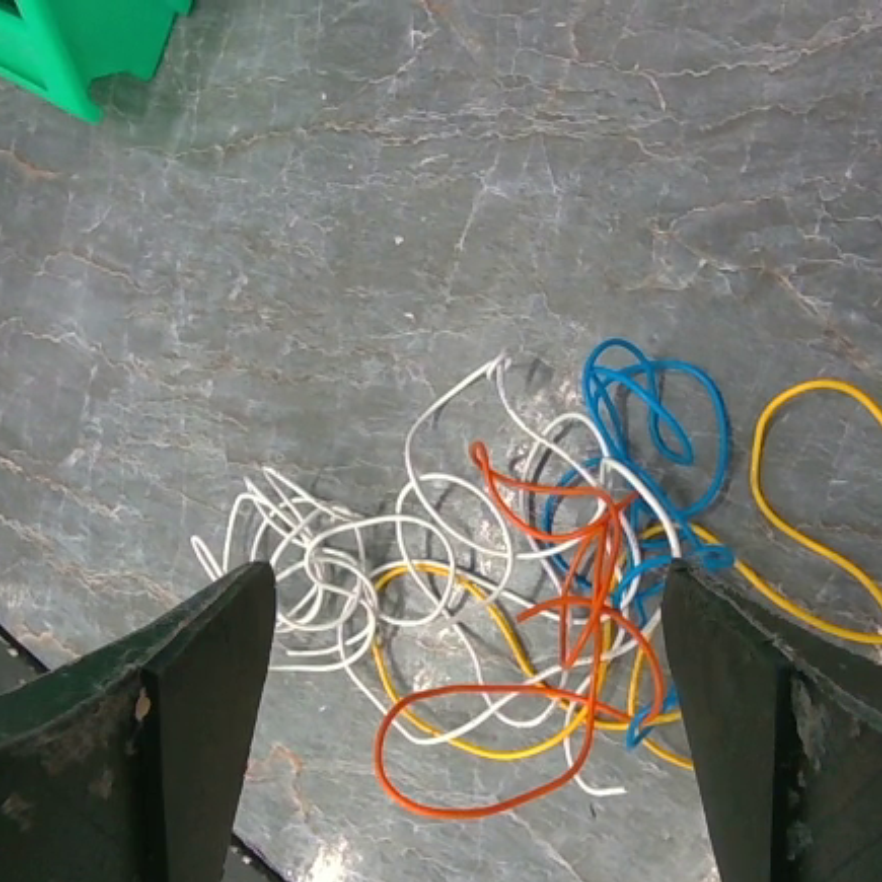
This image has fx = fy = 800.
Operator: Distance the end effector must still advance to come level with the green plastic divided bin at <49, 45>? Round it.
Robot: 0.21 m.
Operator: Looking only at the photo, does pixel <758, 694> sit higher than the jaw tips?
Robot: No.
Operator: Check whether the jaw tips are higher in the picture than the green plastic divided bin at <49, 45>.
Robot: No.
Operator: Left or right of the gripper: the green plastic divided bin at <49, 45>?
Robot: Left.
